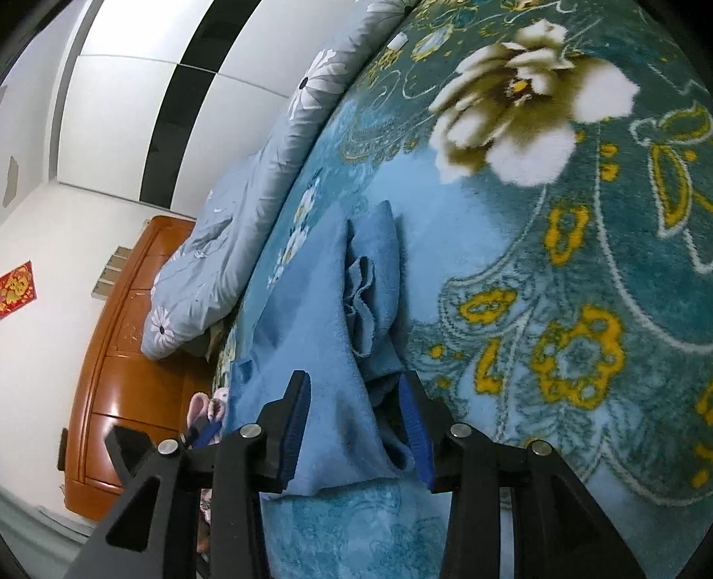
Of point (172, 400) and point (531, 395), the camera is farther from point (172, 400).
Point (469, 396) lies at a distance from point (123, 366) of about 119.6 cm.
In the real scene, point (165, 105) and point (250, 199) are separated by 137.9 cm, point to point.
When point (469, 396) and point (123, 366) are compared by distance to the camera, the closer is point (469, 396).
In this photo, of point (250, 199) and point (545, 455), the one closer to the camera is point (545, 455).
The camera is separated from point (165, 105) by 115.6 cm.
